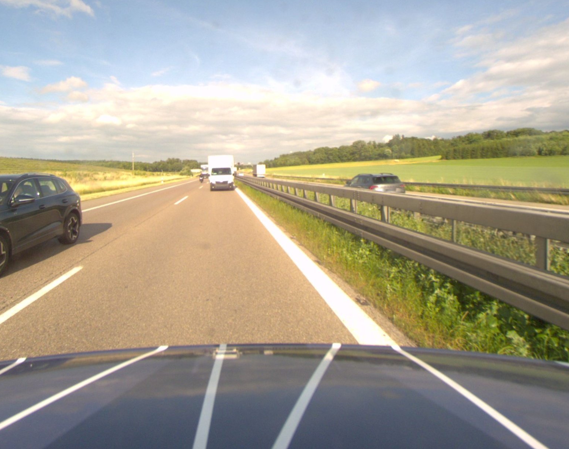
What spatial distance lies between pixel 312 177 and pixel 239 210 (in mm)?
46777

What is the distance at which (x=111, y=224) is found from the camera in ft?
34.9

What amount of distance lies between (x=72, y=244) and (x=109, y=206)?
1087 cm

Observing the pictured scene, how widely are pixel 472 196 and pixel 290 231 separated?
18.5m

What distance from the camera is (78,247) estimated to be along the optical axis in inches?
288

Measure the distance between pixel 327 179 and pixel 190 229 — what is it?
44.9 metres

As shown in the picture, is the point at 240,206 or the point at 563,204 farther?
the point at 563,204

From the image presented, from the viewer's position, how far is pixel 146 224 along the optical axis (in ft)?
34.9

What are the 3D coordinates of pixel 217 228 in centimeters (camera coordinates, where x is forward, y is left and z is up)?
(996, 210, -13)

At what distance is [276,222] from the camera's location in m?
11.0

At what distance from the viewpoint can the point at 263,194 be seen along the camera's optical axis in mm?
18791

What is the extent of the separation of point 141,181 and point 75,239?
44678 mm

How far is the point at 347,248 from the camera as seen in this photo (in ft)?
20.4

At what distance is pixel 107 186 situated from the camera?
32.4 meters

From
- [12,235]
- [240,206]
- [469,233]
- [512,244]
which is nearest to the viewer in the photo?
[512,244]

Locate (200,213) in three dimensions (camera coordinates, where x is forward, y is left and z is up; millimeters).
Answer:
(13473, 3539, 454)

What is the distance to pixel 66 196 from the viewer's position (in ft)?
22.9

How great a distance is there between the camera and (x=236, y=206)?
1605 cm

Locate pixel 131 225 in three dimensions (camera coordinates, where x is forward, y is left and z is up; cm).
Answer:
(1043, 509, -9)

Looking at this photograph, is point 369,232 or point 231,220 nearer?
point 369,232

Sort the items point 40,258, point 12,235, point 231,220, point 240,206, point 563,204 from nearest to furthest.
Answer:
point 12,235 → point 40,258 → point 231,220 → point 240,206 → point 563,204

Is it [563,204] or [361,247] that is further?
[563,204]

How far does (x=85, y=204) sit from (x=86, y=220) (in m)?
7.98
